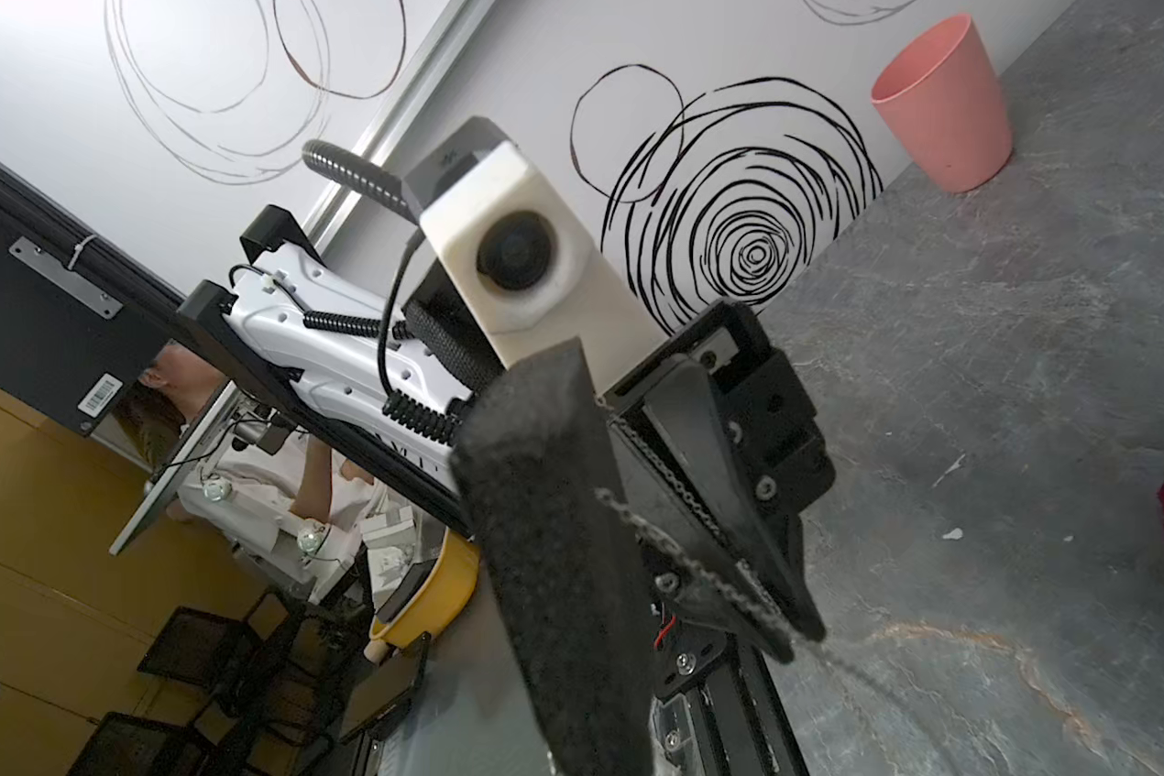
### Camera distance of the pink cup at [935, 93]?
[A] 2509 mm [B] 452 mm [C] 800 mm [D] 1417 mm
B

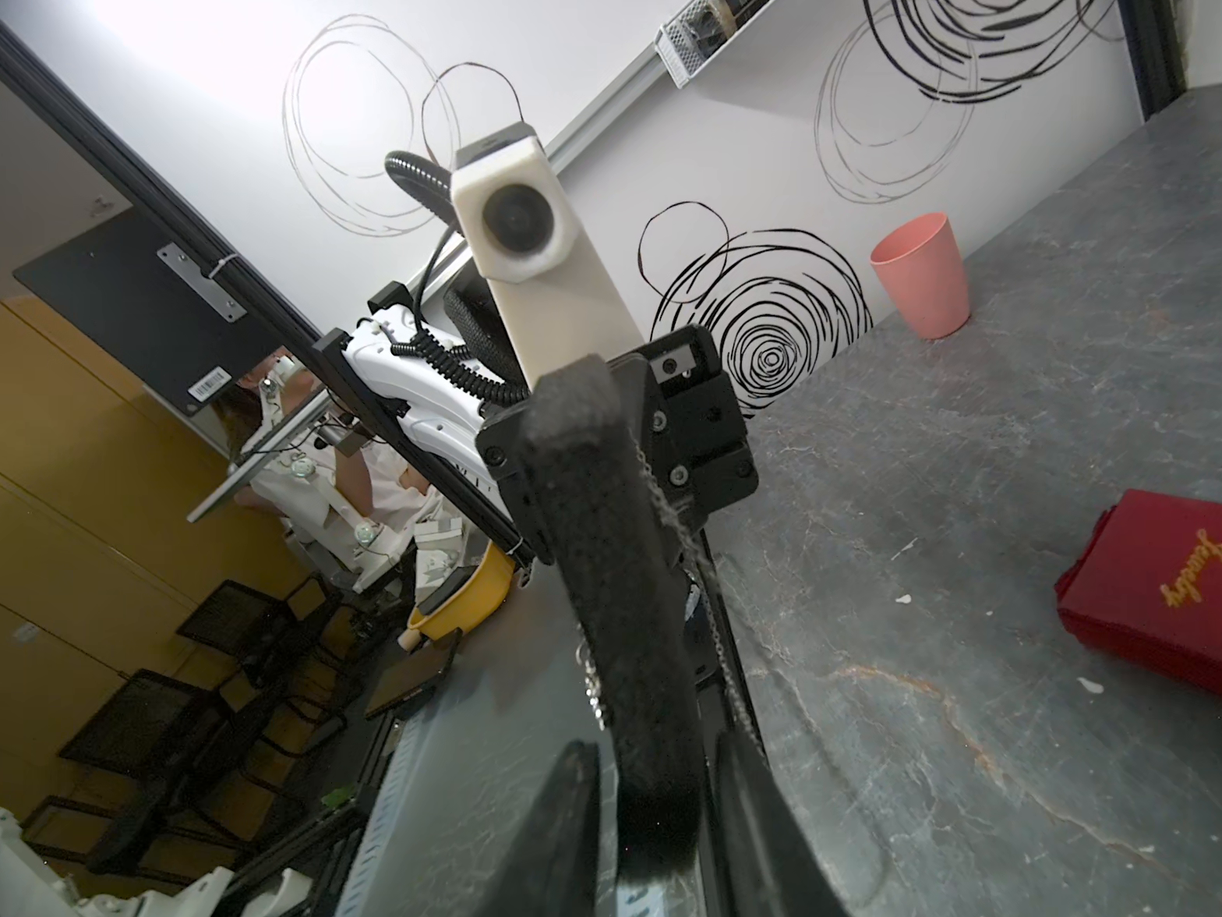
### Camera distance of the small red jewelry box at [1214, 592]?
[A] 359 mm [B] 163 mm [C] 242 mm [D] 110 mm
C

